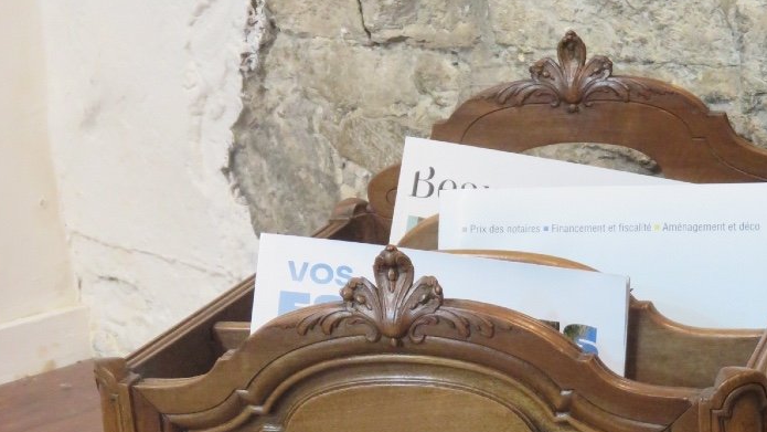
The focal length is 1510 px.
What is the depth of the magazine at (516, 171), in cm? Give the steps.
Edge pixels: (388, 241), (668, 179)
Real size ≈ 27.5 cm
Size in the image = √((668 - 388)² + (241 - 179)²) = 287 px
Depth = focal length × real size / size in the image = 1510 × 27.5 / 287 = 144.7 cm
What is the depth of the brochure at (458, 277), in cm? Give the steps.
Edge pixels: (254, 282), (627, 324)
Real size ≈ 28.7 cm
Size in the image = √((627 - 254)² + (324 - 282)²) = 375 px
Depth = focal length × real size / size in the image = 1510 × 28.7 / 375 = 115.6 cm
